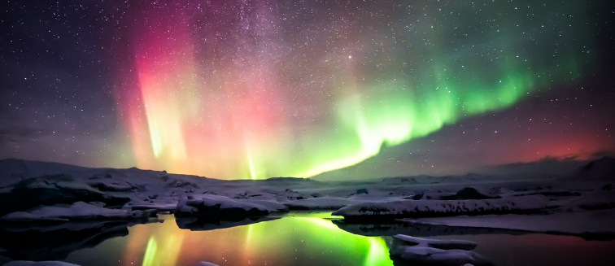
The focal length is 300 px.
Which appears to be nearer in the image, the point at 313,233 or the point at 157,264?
the point at 157,264

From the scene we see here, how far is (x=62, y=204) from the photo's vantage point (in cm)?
1602

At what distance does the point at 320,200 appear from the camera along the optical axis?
21.1 m

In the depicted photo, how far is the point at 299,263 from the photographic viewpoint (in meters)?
5.28

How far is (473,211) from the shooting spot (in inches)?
477

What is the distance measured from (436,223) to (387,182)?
53.0 m

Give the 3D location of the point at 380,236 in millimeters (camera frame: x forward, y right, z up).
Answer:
(7957, 1913, -2714)

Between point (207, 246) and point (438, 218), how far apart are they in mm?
8449

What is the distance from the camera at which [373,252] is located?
589 centimetres

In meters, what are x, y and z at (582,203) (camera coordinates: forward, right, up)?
(12.79, 11.63, -2.99)

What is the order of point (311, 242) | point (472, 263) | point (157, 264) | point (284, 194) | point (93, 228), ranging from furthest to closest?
1. point (284, 194)
2. point (93, 228)
3. point (311, 242)
4. point (157, 264)
5. point (472, 263)

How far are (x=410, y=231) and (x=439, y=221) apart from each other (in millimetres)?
2347

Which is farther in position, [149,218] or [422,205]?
[149,218]

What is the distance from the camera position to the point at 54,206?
50.6ft

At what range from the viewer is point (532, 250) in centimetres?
573

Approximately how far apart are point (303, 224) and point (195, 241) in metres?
4.38

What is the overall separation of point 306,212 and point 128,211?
9355 mm

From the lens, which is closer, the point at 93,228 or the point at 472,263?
the point at 472,263

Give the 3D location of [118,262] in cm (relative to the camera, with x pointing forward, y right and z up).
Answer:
(559, -349, -239)

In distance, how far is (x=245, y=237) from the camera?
8.33 meters

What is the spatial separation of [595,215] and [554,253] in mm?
6594

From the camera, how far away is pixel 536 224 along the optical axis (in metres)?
8.80

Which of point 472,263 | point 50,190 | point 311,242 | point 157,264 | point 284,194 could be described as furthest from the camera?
point 284,194
